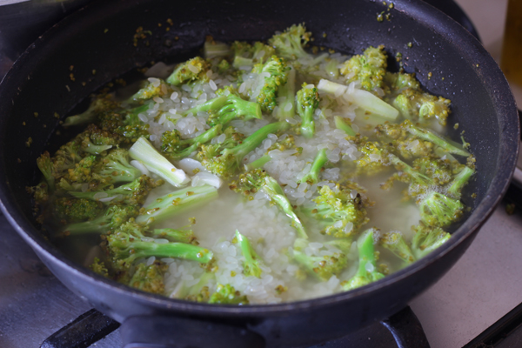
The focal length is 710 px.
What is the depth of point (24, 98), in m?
0.384
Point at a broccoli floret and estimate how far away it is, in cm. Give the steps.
Position in the image: (142, 249)
Opposite edges: (107, 241), (212, 255)
Size in pixels = √((212 − 107)² + (255 − 241)²) = 106 px
Real size ≈ 5.4 cm
Depth = focal length × real size / size in pixels = 710 × 5.4 / 106 = 36.2 cm
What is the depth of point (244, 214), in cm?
38.3
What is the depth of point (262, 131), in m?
0.415
